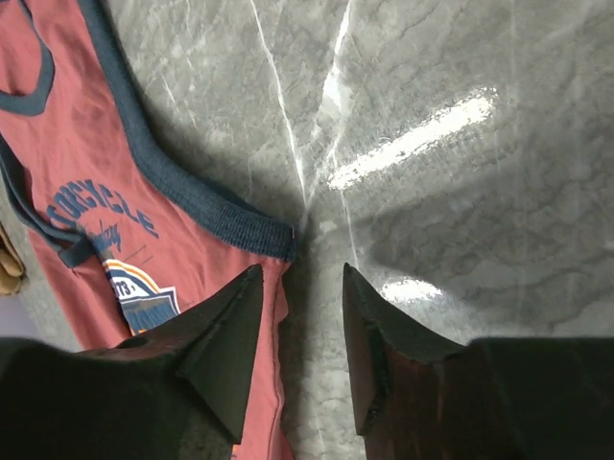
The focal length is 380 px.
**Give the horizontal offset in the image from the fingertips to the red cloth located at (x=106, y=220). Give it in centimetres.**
left: 16.1 centimetres

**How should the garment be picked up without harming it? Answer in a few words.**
Gently pinch the fabric edge

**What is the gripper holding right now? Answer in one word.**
Nothing

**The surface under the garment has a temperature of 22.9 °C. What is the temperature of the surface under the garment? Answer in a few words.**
22.9 °C

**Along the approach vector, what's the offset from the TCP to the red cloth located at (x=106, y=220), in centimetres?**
11.2 centimetres

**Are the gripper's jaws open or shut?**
The gripper's jaws are open.

